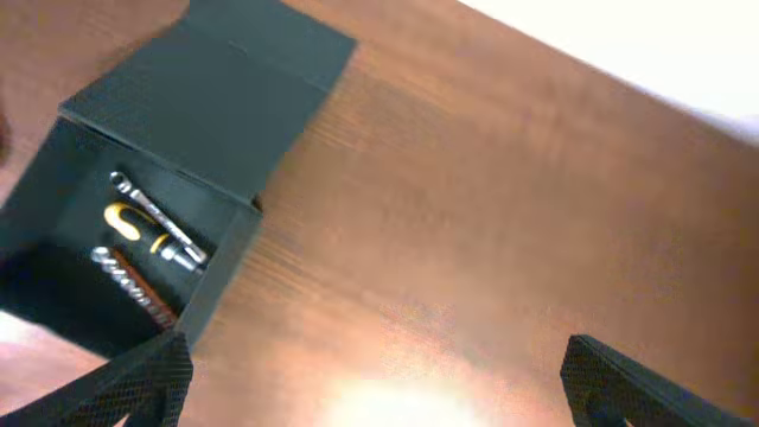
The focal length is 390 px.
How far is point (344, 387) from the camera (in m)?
0.437
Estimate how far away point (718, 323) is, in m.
0.491
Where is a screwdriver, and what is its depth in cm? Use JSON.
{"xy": [131, 221], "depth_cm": 40.6}
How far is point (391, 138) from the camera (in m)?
0.475
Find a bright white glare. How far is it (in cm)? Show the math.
Position in the image: (375, 405)
Endpoints: (333, 405), (466, 405)
Span in the image = 466 - 333 = 133 px
Real span ≈ 15.4 cm
Distance = focal length * real span / span in the image = 390 * 15.4 / 133 = 45.2 cm
